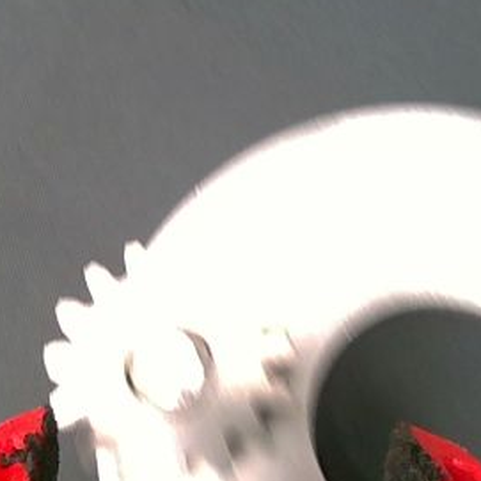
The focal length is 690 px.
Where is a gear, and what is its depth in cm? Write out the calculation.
Position in the image: (105, 354)
Edge pixels: (56, 308), (266, 436)
Apparent size = sqrt((266 - 56)^2 + (436 - 308)^2) = 246 px
Actual size ≈ 5.1 cm
Distance = focal length * actual size / apparent size = 690 * 5.1 / 246 = 14.3 cm
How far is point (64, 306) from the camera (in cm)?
14.9
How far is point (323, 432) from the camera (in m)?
0.139
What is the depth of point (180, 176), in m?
0.155
